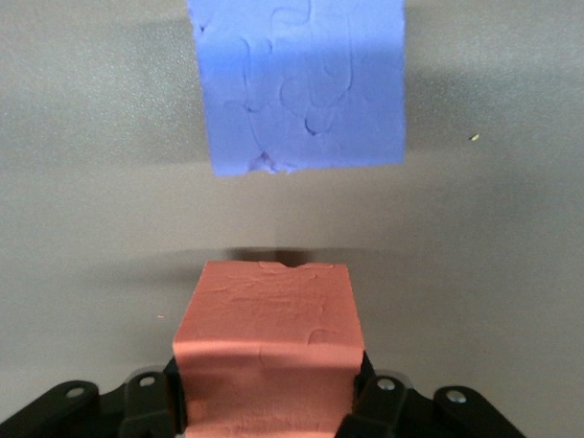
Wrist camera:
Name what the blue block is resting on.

A grey surface

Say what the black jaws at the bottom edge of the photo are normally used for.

Gripping and holding objects

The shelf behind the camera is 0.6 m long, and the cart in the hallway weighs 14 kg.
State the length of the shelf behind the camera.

0.6 m

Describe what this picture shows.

A reddish-orange block sits between black gripper parts at the bottom, with a worn blue block across from it on a plain grey surface.

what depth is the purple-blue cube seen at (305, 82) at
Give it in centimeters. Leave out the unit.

11.0

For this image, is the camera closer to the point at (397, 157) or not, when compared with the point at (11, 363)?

yes

